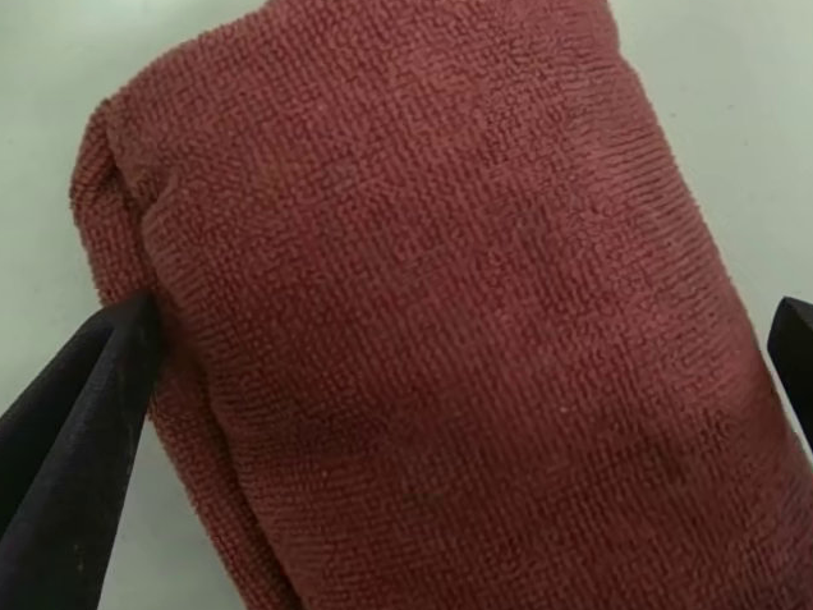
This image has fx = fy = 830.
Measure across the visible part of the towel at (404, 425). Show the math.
Real span: about 8.2 cm
Edges: (199, 516), (730, 283)
Span in the image = sqrt((730 - 199)^2 + (516 - 283)^2) = 580 px
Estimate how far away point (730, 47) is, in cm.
16.2
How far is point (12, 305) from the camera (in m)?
0.15
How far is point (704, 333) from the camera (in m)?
0.11
